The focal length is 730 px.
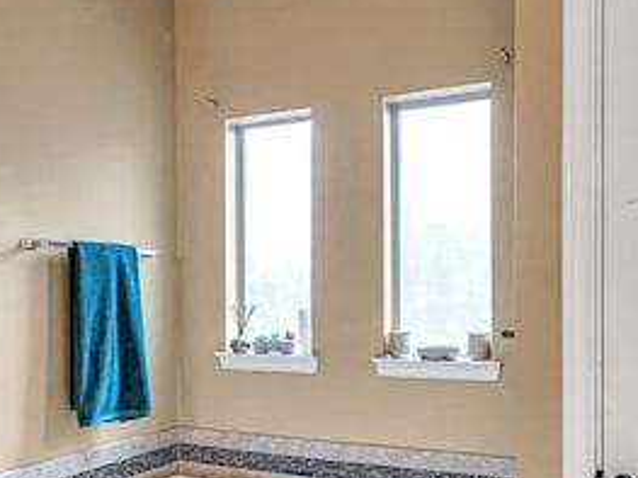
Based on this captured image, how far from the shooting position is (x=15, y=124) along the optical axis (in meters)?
2.60

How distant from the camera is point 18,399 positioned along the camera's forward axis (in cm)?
255

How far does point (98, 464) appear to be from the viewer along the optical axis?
282 centimetres

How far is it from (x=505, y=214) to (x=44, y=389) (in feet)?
5.83

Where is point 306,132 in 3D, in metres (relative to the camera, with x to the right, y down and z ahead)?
(-0.05, -0.44, 3.13)

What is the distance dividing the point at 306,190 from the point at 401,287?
0.58 metres

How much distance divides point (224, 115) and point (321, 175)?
0.55 meters

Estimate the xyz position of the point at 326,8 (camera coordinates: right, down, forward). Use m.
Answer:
(0.03, -0.92, 3.02)

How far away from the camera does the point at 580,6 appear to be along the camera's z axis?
1333mm

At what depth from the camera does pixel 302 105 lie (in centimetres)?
305

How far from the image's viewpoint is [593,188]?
4.24 feet

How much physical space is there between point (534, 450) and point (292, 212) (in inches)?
73.9

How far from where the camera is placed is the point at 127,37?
3102mm

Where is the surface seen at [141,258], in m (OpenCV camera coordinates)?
(-0.74, 0.09, 3.09)

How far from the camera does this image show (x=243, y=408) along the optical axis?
309 cm

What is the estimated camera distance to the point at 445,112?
9.36 ft

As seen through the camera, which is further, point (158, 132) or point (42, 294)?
point (158, 132)

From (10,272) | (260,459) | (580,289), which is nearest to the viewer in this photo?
(580,289)

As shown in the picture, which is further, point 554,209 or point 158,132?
point 158,132

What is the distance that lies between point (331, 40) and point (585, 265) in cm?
195

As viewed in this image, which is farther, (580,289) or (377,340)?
(377,340)

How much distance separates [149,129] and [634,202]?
2.37 m

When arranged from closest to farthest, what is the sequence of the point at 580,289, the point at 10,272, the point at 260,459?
the point at 580,289
the point at 10,272
the point at 260,459
